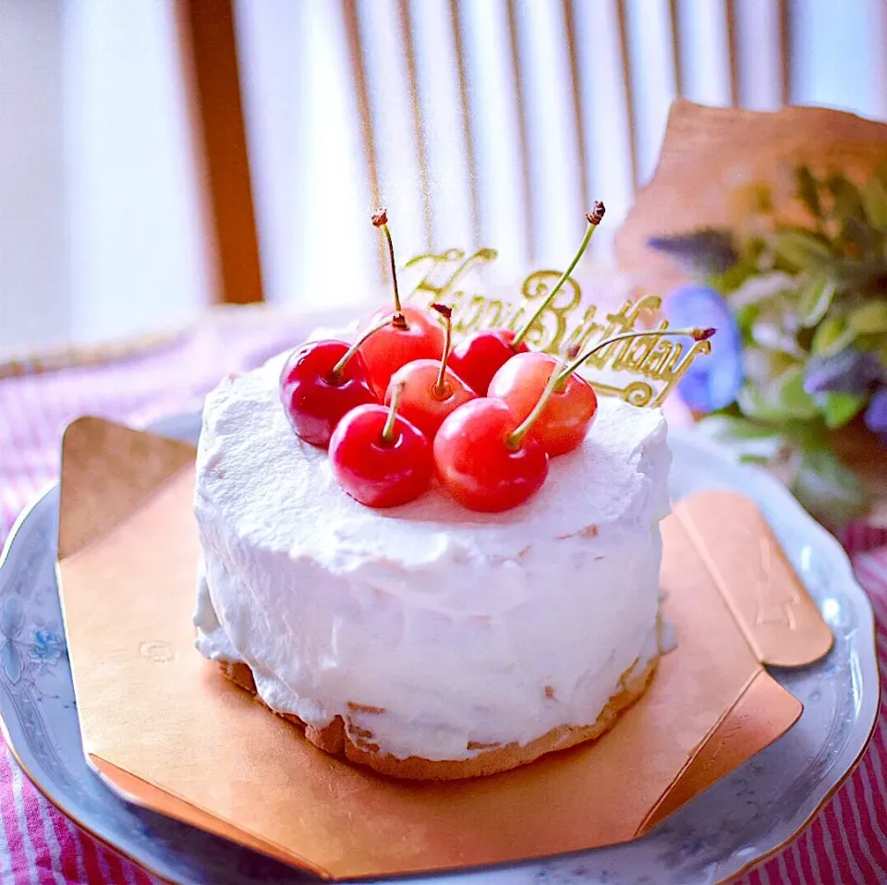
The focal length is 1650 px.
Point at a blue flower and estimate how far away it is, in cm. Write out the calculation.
Location: (723, 356)
Edge pixels: (697, 285), (718, 408)
Size in the image = √((718 − 697)² + (408 − 285)²) = 125 px
Real size ≈ 3.7 cm
Distance from the camera = focal length × real size / size in the image = 1650 × 3.7 / 125 = 48.8 cm
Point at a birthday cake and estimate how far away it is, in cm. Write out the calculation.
Location: (431, 548)
Edge pixels: (199, 459), (657, 633)
Size in the image = √((657 − 199)² + (633 − 459)²) = 490 px
Real size ≈ 11.1 cm
Distance from the camera = focal length × real size / size in the image = 1650 × 11.1 / 490 = 37.4 cm
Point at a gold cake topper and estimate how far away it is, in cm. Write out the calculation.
Location: (565, 326)
Edge pixels: (407, 265), (684, 370)
Size in the image = √((684 − 407)² + (370 − 265)²) = 296 px
Real size ≈ 7.7 cm
Distance from the camera = focal length × real size / size in the image = 1650 × 7.7 / 296 = 42.9 cm
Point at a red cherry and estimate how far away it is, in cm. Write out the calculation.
Location: (401, 331)
Edge pixels: (382, 209), (384, 394)
Size in the image = √((384 − 382)² + (394 − 209)²) = 185 px
Real size ≈ 4.5 cm
Distance from the camera = focal length × real size / size in the image = 1650 × 4.5 / 185 = 40.1 cm
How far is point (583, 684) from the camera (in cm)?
38.4
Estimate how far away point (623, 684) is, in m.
0.398
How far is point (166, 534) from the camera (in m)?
0.449
